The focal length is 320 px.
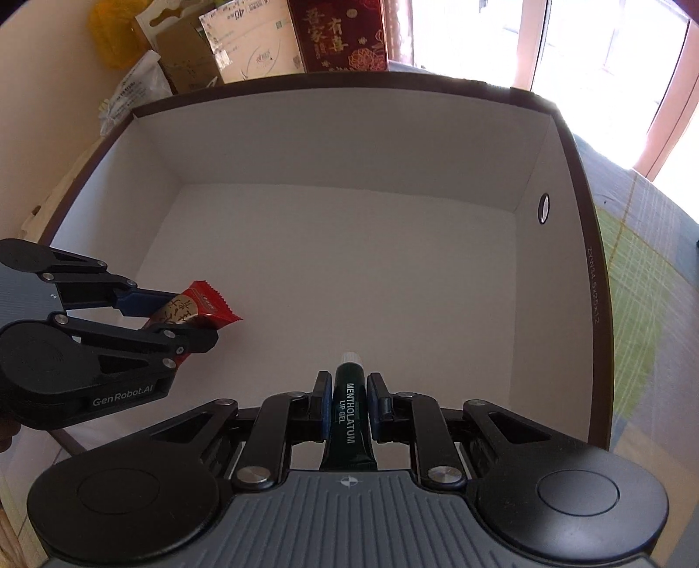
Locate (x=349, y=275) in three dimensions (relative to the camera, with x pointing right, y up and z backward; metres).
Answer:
(0.002, 0.020, -0.232)

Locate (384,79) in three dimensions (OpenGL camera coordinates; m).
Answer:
(0.023, 0.139, -0.167)

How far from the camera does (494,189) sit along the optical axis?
0.221 m

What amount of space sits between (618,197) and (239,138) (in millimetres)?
365

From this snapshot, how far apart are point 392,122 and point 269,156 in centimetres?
10.9

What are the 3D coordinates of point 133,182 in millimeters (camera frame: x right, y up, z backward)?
(-187, 106, -228)

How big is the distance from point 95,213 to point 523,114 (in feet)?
1.040

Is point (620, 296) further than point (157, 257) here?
No

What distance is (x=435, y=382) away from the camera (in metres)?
0.198

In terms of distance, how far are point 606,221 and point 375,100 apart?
23.3 cm

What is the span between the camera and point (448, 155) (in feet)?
0.685

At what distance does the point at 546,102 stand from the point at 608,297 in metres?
0.121

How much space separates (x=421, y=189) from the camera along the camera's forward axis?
24.6 centimetres

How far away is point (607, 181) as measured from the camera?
0.241 meters

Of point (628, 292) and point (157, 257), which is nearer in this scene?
point (628, 292)

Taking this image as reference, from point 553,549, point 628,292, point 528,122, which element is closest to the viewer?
point 553,549

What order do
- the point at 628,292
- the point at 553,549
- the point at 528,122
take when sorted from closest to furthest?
the point at 553,549 → the point at 528,122 → the point at 628,292

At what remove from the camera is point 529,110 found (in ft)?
0.484

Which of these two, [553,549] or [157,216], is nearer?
[553,549]

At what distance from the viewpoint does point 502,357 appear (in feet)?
0.648

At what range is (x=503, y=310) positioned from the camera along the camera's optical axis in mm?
208

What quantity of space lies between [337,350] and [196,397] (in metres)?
0.109

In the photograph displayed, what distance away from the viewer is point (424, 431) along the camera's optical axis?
0.074m
